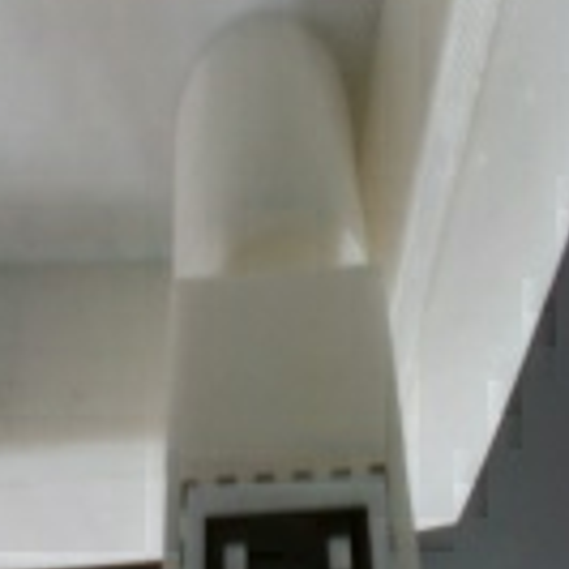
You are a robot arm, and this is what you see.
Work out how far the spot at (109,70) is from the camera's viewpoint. 4.7 inches
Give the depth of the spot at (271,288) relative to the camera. 3.3 inches
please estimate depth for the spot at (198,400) 3.1 inches
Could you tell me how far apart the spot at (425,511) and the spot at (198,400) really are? 3.3 inches
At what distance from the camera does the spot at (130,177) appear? 5.2 inches
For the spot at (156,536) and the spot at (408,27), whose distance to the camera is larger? the spot at (156,536)
